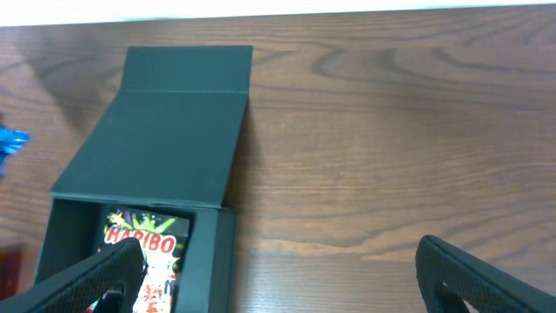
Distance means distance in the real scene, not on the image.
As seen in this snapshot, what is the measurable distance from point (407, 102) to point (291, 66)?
0.17 meters

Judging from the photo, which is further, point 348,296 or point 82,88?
point 82,88

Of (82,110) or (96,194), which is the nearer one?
(96,194)

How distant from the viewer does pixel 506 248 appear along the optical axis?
331 millimetres

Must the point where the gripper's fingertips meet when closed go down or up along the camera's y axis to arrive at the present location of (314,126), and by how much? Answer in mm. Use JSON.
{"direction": "up", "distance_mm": 74}

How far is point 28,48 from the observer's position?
46.8cm

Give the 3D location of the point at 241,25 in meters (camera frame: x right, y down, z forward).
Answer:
(-0.053, -0.202, 0.437)

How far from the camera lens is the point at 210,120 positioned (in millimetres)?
378

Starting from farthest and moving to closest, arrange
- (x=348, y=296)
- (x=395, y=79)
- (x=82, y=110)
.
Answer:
(x=82, y=110)
(x=395, y=79)
(x=348, y=296)

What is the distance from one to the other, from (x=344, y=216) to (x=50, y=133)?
45.1 centimetres

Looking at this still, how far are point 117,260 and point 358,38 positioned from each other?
1.381 ft

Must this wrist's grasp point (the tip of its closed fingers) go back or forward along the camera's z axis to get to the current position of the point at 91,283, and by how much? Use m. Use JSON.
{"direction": "back", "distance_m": 0.020}

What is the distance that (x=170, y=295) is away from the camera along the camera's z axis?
1.118 ft

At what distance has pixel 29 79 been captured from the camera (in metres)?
0.45

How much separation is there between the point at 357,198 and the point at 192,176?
20.6 centimetres

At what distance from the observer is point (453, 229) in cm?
34.2

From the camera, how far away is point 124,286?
0.09 meters

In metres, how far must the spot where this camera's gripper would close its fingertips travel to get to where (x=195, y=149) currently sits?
0.28

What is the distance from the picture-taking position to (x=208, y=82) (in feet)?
1.38

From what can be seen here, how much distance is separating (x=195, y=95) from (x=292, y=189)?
19.8cm

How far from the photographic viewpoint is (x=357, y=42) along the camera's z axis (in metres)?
0.41

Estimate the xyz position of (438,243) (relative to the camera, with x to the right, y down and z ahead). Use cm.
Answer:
(4.9, 2.7, 8.5)

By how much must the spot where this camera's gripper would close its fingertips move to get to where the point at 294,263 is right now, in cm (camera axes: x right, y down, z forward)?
(2.4, 10.0, 25.7)

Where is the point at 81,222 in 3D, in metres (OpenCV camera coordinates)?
(-0.248, 0.086, 0.357)

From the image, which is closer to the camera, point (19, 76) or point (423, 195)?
point (423, 195)

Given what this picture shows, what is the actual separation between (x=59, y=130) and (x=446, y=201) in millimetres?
558

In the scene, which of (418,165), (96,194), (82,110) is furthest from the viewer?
(82,110)
